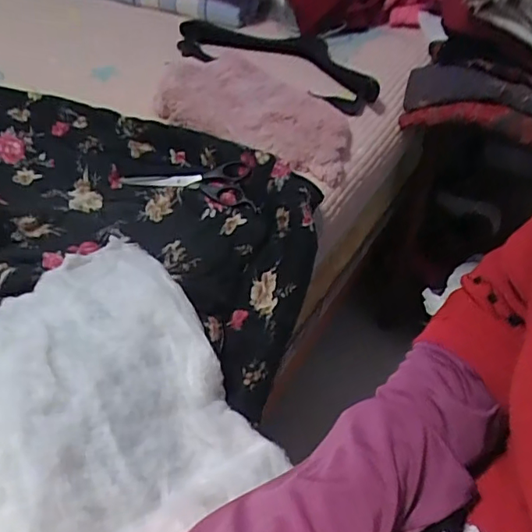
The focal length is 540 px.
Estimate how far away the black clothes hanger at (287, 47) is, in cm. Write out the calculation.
Edges: (180, 24), (379, 94)
Real span ≈ 33.9 cm
Span in the image = sqrt((379 - 180)^2 + (94 - 24)^2) = 211 px
Distance = focal length * real span / span in the image = 540 * 33.9 / 211 = 86.8 cm
